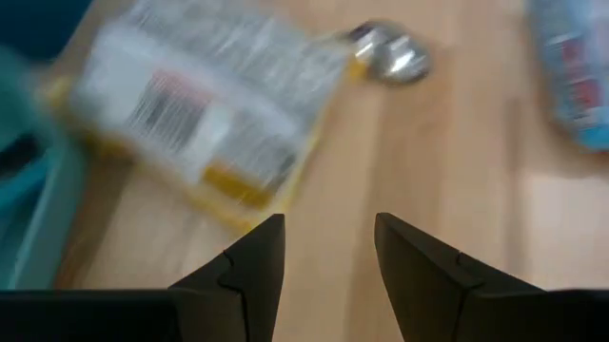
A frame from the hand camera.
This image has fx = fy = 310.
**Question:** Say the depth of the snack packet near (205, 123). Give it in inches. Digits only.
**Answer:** 5.3

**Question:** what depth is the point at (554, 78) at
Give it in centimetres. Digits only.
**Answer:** 21.1

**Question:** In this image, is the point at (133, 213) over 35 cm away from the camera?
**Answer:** no

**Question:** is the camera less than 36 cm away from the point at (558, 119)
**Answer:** yes

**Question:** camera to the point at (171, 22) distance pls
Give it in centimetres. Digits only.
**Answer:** 14.9

